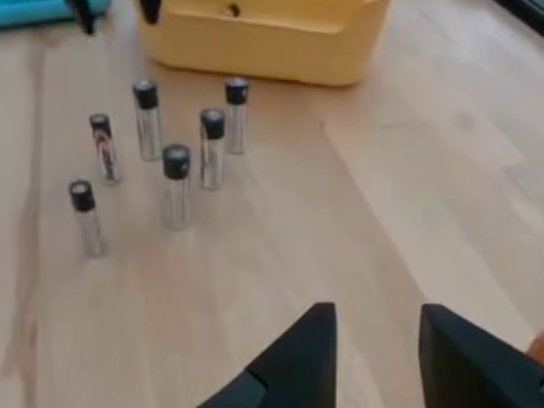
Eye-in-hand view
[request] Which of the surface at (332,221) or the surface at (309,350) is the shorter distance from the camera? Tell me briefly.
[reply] The surface at (309,350) is nearer the lens.
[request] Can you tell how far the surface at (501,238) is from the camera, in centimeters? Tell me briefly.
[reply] Somewhere near 30.9 centimetres.
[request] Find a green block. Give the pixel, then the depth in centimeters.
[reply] I can't spot any green block.
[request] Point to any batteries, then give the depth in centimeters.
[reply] (178,189), 28.3 centimetres
